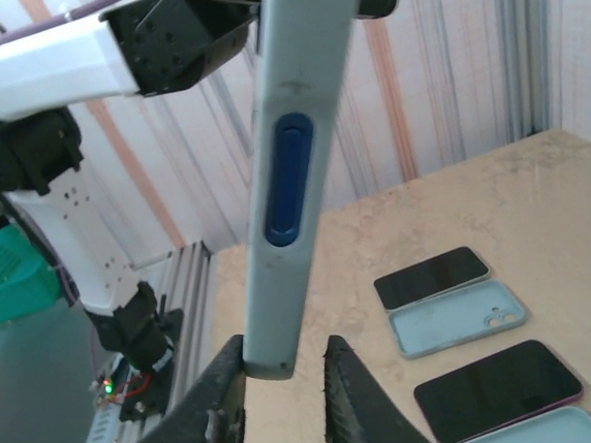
The depth of pixel (449, 305) is 0.523 metres.
Pixel (204, 280) has a depth from the camera of 0.781 metres.
A straight line from pixel (204, 280) to pixel (248, 118) would be 0.324 metres long.
Along the camera's viewing axis, pixel (152, 337) is 0.598 metres out.
The real-world distance between pixel (349, 184) and pixel (427, 23) is approximately 0.334 metres.
By my estimate, pixel (427, 23) is 0.724 metres from the camera.
